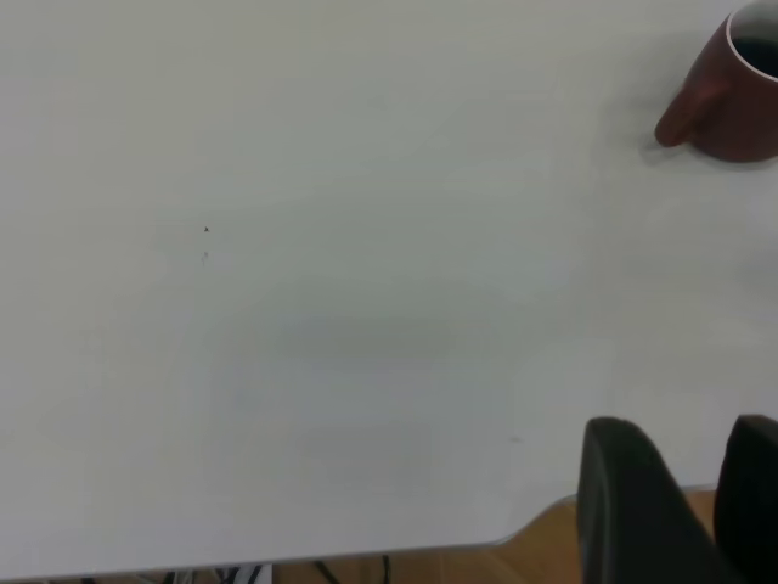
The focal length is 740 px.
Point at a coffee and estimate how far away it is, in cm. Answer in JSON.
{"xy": [760, 54], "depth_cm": 54.6}
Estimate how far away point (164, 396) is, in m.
0.496
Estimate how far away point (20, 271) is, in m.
0.537
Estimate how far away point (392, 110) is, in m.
0.593
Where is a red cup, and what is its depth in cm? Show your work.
Location: (722, 110)
Edges: (716, 31), (716, 157)
Size in the image = 157 - 31 = 126 px
Actual size ≈ 9.1 cm
Depth = focal length × actual size / size in the image = 740 × 9.1 / 126 = 53.4 cm
